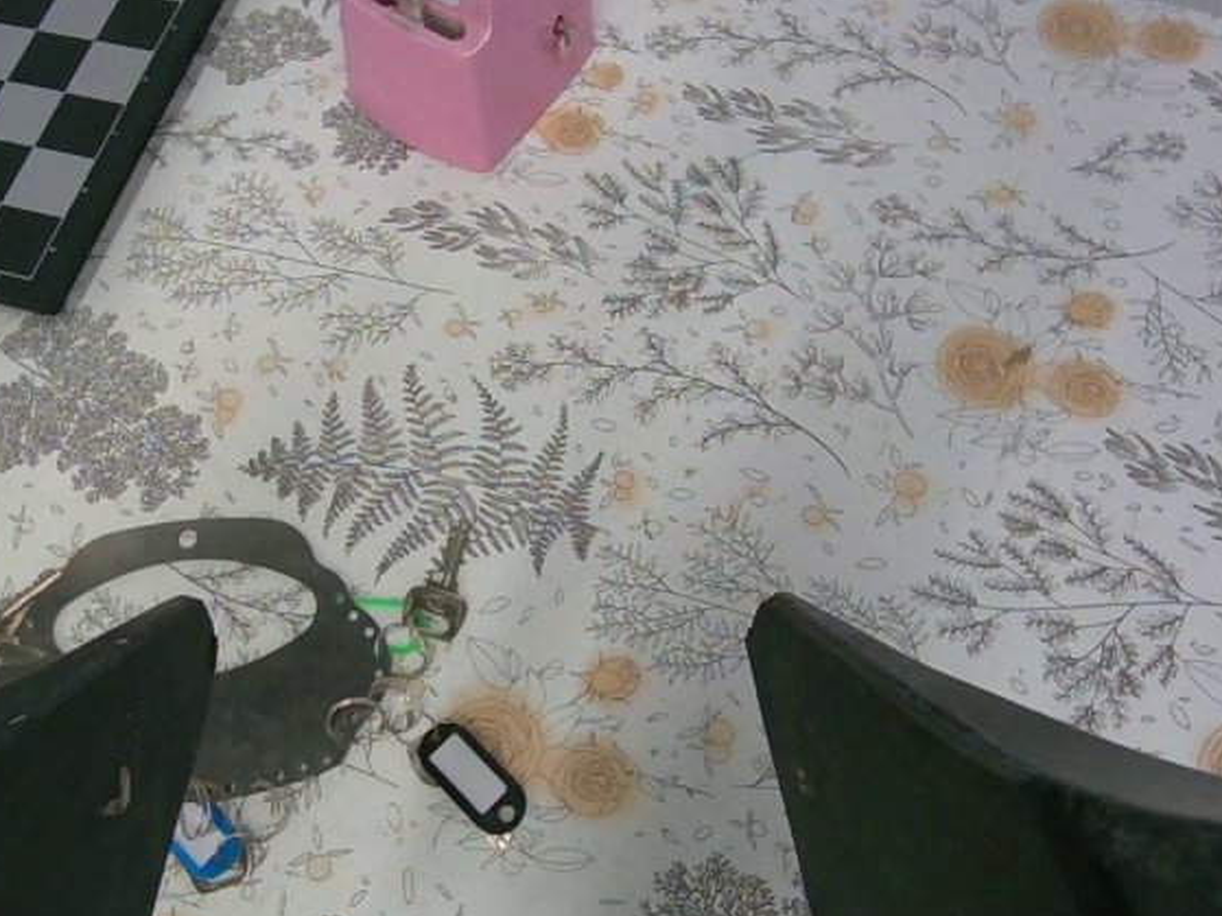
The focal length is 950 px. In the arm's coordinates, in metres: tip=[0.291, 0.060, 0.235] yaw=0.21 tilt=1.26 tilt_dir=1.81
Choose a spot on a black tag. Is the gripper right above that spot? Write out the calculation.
Black tag: pixel (460, 766)
Where the gripper would land: (545, 773)
Gap right in the image ≈ -0.032 m
Gap up in the image ≈ 0.003 m
Image right, in the arm's axes = (cos(yaw), sin(yaw)) = (cos(0.21), sin(0.21)) = (0.978, 0.208)
Image up, in the arm's axes = (-sin(yaw), cos(yaw)) = (-0.208, 0.978)
Move = gap right · image right + gap up · image up = -0.032 · (0.978, 0.208) + 0.003 · (-0.208, 0.978) = (-0.032, -0.004) m
Goal = tip + move = (0.291, 0.060) + (-0.032, -0.004) = (0.259, 0.056) m
Distance to move = √((-0.032)² + (-0.004)²) = 0.032 m
Lined up (within 0.02 m)? 0.032 ≥ 0.02, so no
